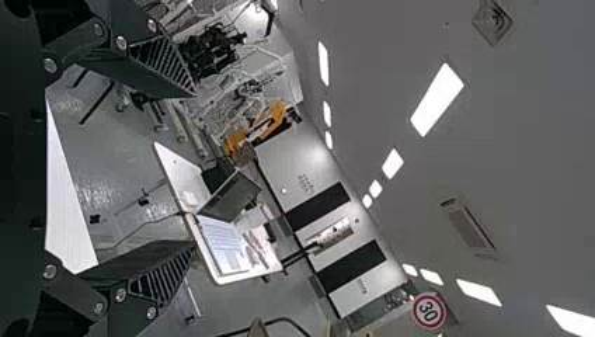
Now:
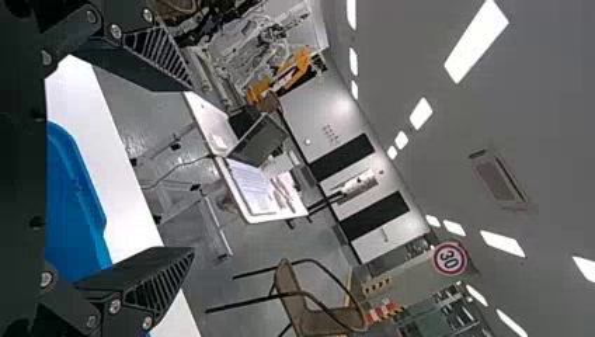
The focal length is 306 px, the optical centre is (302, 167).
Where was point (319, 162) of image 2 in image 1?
[295, 211]
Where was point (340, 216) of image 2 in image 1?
[317, 267]
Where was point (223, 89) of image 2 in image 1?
[200, 139]
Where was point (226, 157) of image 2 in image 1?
[197, 214]
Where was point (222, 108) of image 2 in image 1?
[197, 160]
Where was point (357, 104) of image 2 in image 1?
[331, 154]
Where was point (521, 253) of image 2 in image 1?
[497, 302]
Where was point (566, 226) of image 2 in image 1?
[536, 274]
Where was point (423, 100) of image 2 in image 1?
[393, 151]
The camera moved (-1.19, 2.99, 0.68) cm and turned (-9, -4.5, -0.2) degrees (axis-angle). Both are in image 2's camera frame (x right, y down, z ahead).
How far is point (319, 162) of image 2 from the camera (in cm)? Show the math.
In image 1: (295, 211)
Lens distortion: small
Without the rotation = (295, 211) rotated by (9, 4.5, 0.2) degrees = (319, 163)
Disparity in y = 163 - 162 = 1 px, too small to triangulate
Estimated depth ≈ 876.5 cm
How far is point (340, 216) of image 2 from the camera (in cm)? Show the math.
In image 1: (317, 267)
Lens distortion: small
Without the rotation = (317, 267) rotated by (9, 4.5, 0.2) degrees = (340, 217)
Disparity in y = 217 - 216 = 1 px, too small to triangulate
Estimated depth ≈ 905.1 cm
